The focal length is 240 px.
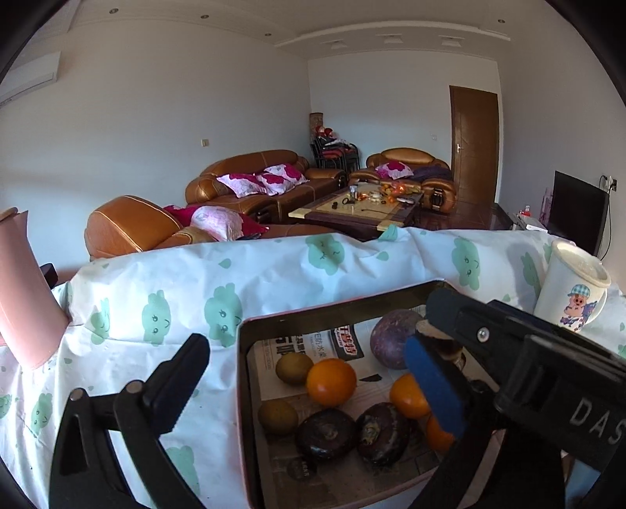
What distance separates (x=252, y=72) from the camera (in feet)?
8.386

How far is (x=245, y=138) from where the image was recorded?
9.411 feet

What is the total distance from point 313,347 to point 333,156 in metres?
3.991

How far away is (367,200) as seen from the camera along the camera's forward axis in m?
1.834

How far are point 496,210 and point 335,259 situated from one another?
446.4cm

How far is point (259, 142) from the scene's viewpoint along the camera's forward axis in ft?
10.130

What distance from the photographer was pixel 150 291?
0.806 ft

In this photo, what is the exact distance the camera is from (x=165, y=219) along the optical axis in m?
1.014

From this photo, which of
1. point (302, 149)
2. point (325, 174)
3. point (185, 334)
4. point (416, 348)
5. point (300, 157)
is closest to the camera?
point (416, 348)

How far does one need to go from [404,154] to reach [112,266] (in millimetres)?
4011

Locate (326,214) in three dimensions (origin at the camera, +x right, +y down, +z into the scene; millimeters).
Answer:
(133, -354, 1571)

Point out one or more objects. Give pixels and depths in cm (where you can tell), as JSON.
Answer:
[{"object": "purple passion fruit", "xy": [393, 338], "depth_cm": 16.1}, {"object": "rectangular metal tray", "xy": [245, 352]}, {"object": "pink jug", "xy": [23, 289]}, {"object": "white cartoon cup", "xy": [573, 283]}]

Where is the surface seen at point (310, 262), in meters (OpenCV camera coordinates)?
(0.005, -0.006, 0.248)

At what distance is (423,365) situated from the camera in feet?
0.276

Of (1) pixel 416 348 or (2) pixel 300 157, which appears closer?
(1) pixel 416 348

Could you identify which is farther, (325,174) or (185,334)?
(325,174)

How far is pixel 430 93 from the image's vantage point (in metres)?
2.851

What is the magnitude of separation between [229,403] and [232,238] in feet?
3.819
